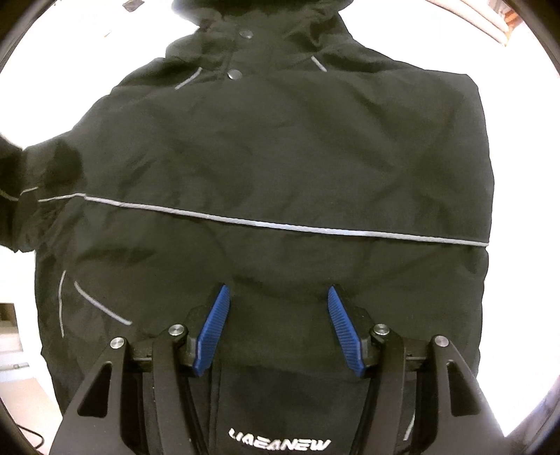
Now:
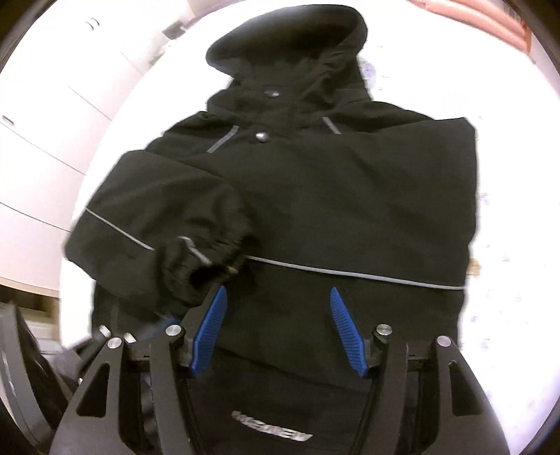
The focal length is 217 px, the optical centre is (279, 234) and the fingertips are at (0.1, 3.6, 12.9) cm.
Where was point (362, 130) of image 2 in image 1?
[358, 71]
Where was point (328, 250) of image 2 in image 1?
[330, 203]
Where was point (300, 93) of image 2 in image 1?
[282, 34]
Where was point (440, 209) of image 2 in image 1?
[458, 157]
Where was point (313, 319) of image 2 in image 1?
[317, 297]
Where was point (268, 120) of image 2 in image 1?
[242, 58]
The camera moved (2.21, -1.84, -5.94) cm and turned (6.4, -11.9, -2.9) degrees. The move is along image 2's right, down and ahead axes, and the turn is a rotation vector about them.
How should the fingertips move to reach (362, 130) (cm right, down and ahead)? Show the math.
In image 1: (358, 71)
Lens distortion: too large to triangulate
Depth by eye ≈ 22.0 cm
Right of the camera ≈ 9.7 cm
Down from the camera ≈ -12.3 cm
Offset = (right, down, depth) - fingertips = (9.7, -12.3, 22.0) - (0.1, 3.6, 12.9) = (9.6, -15.9, 9.1) cm
Between the fingers? no
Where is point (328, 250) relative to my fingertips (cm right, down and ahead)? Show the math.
In image 1: (330, 203)
Lens distortion: small
With the camera's turn undone = (330, 203) rotated by (-6.4, 11.9, 2.9) degrees = (381, 230)
Shift in x = 381 - 328 = 53 px
Pixels from centre = 381 - 279 = 102 px
Depth = (focal length · move right - pixels from centre · move ahead) / shift = (217 · 2.21 - 102 · (-5.94)) / 53 = (479.57 - (-605.88)) / 53 = 1085.45 / 53 = 20.5 cm
Right of the camera = (x - centre x) · depth / focal length = (328 - 279) · 20.5 / 217 = 4.6 cm
Down from the camera = (y - centre y) · depth / focal length = (250 - 234) · 20.5 / 217 = 1.5 cm
Offset = (right, down, depth) - fingertips = (4.6, 1.5, 20.5) - (0.1, 3.6, 12.9) = (4.5, -2.1, 7.6) cm
Between the fingers? no
